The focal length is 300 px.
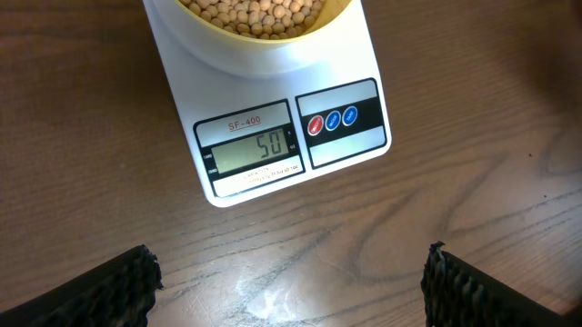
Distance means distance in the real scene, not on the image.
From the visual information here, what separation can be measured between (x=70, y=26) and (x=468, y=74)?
327 millimetres

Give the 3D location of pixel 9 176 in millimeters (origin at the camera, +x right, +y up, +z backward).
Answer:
(-180, -8, -185)

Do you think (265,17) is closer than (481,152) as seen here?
Yes

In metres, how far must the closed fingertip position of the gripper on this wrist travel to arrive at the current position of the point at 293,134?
0.131

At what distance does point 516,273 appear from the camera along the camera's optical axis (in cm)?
29.9

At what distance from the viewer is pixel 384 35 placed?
0.255 meters

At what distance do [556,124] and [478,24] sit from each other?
0.142m

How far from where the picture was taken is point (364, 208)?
252 millimetres

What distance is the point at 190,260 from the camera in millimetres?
215

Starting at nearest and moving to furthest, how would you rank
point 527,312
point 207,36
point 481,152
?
point 527,312 → point 207,36 → point 481,152

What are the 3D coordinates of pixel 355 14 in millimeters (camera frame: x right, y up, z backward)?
(46, 114, -223)

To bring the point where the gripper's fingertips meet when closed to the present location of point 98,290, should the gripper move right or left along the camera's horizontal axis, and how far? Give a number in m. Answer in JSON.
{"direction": "left", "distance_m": 0.047}

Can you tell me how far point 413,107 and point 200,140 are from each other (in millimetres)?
185

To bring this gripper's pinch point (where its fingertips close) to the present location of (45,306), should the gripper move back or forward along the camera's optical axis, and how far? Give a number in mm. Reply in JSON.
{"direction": "back", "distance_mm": 36}

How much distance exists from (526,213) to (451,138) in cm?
12.2

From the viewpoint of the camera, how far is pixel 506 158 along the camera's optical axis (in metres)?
0.294

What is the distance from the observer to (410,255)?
265mm

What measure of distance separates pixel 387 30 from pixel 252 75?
137 mm

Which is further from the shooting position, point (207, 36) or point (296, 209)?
point (296, 209)

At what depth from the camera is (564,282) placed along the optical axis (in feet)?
1.039

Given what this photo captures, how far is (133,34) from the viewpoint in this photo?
7.99 inches

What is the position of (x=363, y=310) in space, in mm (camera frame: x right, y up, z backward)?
(60, -126, -253)

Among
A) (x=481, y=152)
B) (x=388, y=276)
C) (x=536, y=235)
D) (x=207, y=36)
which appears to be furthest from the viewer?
(x=536, y=235)

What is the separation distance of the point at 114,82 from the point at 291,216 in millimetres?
159

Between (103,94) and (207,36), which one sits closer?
(207,36)

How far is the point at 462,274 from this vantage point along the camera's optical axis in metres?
0.082

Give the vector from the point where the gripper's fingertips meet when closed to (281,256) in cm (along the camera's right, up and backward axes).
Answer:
(-0.9, -4.0, -13.8)
